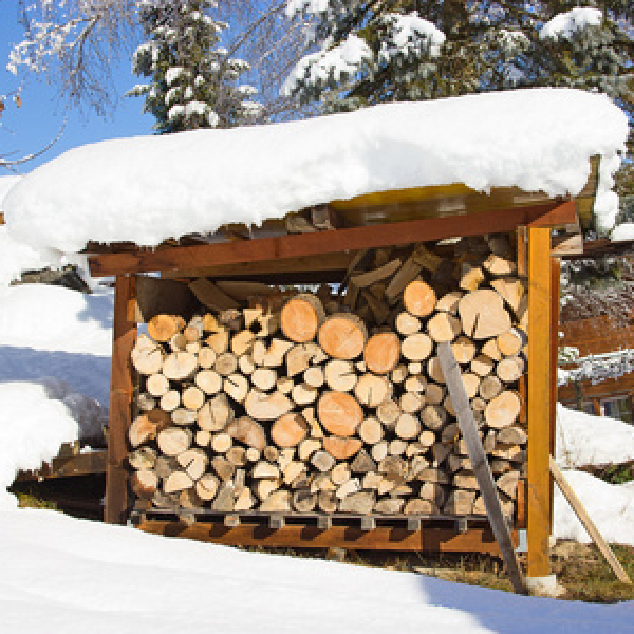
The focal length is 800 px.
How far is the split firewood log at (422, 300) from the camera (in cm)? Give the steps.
Endpoints: (419, 279), (419, 317)
True size ≈ 26.2 cm
Size in pixels = 317 - 279 = 38 px
Distance = focal length × true size / size in pixels = 800 × 26.2 / 38 = 551.6 cm
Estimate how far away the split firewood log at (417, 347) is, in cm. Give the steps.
Endpoints: (401, 347), (433, 347)
True size ≈ 22.4 cm
Size in pixels = 433 - 401 = 32 px
Distance = focal length × true size / size in pixels = 800 × 22.4 / 32 = 560.0 cm
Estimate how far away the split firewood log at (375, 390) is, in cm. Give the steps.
Endpoints: (353, 390), (392, 390)
True size ≈ 27.3 cm
Size in pixels = 392 - 353 = 39 px
Distance = focal length × true size / size in pixels = 800 × 27.3 / 39 = 560.0 cm
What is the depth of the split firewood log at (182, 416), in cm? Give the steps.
Endpoints: (170, 416), (196, 416)
True size ≈ 19.6 cm
Size in pixels = 196 - 170 = 26 px
Distance = focal length × true size / size in pixels = 800 × 19.6 / 26 = 603.1 cm
